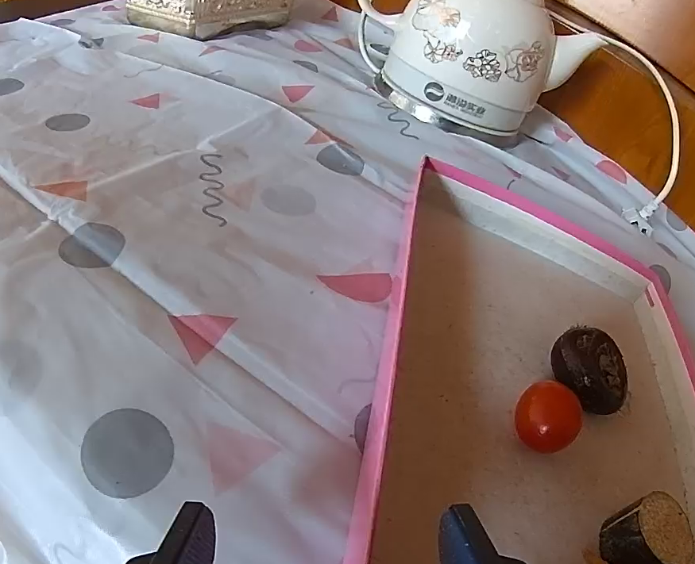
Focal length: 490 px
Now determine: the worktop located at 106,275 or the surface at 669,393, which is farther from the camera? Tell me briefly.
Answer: The surface at 669,393 sits farther back.
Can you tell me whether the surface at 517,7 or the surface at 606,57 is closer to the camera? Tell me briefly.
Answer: The surface at 517,7 is closer.
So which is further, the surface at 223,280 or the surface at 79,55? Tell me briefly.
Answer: The surface at 79,55 is the farther one.
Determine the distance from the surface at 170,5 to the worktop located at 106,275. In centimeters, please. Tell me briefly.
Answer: Estimated: 38.0 centimetres.
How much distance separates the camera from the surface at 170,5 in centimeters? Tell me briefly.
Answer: Its depth is about 41.8 centimetres.
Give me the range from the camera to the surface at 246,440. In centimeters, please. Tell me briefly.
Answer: The camera is 14.8 centimetres from the surface at 246,440.
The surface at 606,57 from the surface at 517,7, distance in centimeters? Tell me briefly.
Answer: Just about 15.5 centimetres.
